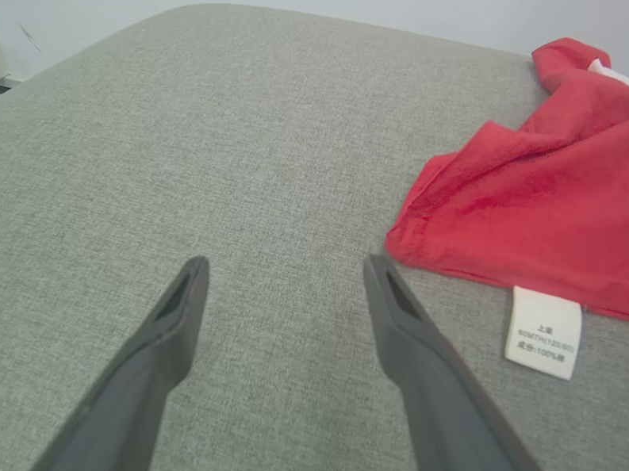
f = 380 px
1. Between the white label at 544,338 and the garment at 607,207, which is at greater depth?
the garment
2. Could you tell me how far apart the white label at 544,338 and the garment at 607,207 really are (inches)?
3in
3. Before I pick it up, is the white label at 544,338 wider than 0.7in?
yes
